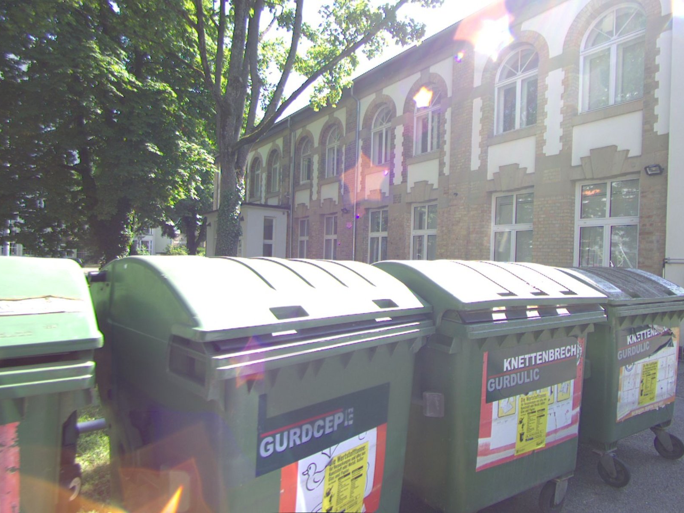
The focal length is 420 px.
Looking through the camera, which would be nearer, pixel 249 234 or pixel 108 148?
pixel 108 148

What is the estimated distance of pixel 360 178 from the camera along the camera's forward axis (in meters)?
15.2

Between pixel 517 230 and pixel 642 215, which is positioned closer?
pixel 642 215

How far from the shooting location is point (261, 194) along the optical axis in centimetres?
2172

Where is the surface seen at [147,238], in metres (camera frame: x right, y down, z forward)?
(-30.43, -2.63, 64.62)

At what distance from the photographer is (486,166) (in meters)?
11.1

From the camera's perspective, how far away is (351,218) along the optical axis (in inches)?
601

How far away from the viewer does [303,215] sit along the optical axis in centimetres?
1874

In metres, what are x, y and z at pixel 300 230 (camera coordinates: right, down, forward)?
(-1.96, -1.16, 19.43)

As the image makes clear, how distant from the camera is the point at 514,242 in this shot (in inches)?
431

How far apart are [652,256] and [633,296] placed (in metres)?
6.40

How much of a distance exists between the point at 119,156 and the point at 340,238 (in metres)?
7.82

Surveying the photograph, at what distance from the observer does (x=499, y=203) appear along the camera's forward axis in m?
11.6

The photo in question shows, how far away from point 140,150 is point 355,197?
7274 millimetres

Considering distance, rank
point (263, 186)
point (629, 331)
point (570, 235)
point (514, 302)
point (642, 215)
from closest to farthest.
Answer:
1. point (514, 302)
2. point (629, 331)
3. point (642, 215)
4. point (570, 235)
5. point (263, 186)

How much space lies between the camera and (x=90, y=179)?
14927 millimetres

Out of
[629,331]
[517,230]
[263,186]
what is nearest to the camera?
[629,331]

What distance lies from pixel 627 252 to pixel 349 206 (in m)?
8.78

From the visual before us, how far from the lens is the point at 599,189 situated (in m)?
9.55

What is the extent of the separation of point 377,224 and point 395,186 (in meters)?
1.56

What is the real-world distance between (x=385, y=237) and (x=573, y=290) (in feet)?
38.1

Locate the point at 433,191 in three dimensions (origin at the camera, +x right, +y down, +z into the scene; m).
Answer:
(2.67, -1.82, 12.42)

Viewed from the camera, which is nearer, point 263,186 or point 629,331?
point 629,331
